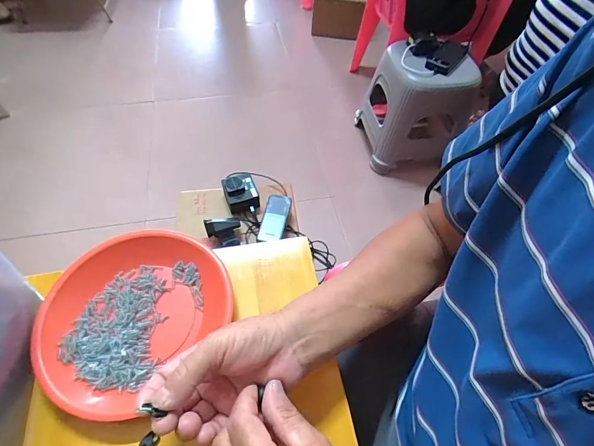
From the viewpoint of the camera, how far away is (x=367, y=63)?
5.102 ft

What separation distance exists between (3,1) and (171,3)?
947 millimetres

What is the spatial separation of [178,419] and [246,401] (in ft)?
0.17

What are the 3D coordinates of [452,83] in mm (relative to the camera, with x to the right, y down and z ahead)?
(458, -409, 975)

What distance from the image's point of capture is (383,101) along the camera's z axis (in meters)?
1.21

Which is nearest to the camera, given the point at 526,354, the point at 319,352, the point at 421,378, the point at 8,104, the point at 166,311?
the point at 526,354

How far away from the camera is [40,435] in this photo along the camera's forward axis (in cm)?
30.5

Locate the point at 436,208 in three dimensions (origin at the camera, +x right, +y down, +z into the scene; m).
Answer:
(0.158, -0.016, 0.375)

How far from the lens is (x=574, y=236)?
18.9 centimetres

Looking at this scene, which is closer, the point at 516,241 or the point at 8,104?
the point at 516,241

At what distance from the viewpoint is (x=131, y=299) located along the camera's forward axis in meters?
0.37

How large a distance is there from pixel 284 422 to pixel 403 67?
1062 millimetres

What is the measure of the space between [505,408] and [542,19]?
77.2cm

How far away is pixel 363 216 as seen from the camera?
119.7 centimetres

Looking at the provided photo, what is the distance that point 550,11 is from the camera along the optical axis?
64.9 centimetres

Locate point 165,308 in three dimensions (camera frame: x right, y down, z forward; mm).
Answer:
(-149, 96, 375)

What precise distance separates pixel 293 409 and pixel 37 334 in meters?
0.28

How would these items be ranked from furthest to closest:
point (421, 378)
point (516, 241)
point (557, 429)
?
point (421, 378) > point (516, 241) > point (557, 429)

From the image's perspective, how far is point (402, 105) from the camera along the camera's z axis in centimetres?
99.3

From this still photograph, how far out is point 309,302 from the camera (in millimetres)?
307

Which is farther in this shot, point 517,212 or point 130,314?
point 130,314

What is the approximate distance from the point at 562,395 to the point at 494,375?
1.94 inches
